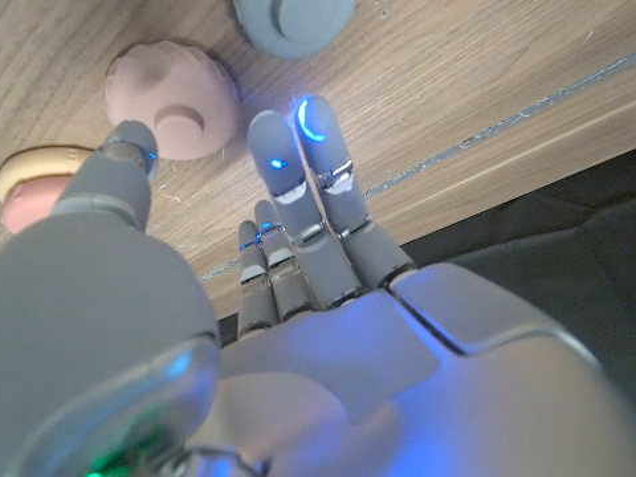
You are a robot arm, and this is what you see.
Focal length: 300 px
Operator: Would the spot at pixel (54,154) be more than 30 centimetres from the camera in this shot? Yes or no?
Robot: No
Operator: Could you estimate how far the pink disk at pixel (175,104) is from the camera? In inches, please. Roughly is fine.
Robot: Looks like 6 inches.
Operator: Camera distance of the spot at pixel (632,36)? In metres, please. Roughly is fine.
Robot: Around 0.26 metres.
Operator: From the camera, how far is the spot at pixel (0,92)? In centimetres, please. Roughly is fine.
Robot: Around 14 centimetres.
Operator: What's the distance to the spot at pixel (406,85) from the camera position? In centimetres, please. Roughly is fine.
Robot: 23 centimetres from the camera.
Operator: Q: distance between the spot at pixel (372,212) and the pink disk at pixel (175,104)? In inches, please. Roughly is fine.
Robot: Best guess: 12 inches.
